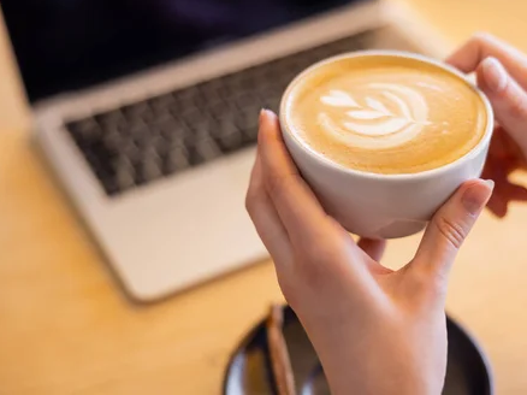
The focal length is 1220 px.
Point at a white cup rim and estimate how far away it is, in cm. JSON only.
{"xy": [380, 175], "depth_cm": 59.4}
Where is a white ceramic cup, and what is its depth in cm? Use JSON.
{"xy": [383, 190], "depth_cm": 59.6}
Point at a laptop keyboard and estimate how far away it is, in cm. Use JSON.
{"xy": [197, 118], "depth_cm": 85.1}
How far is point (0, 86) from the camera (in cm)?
92.4
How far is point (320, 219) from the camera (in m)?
0.609
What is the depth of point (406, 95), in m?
0.657
